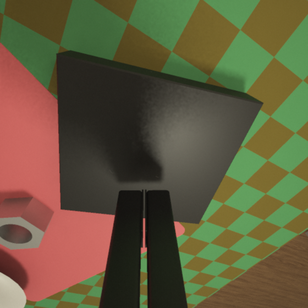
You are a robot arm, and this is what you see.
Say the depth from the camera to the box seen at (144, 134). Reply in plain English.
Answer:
From the viewpoint of this photo, the box seen at (144, 134) is 10.8 cm away.
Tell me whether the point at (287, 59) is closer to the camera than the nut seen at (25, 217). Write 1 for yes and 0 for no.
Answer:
1
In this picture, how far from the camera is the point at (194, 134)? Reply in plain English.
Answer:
The distance from the camera to the point at (194, 134) is 11.0 cm.
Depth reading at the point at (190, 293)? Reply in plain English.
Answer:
From where the picture was taken, the point at (190, 293) is about 27.1 cm away.
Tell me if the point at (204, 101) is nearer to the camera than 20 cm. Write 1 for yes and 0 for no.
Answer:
1
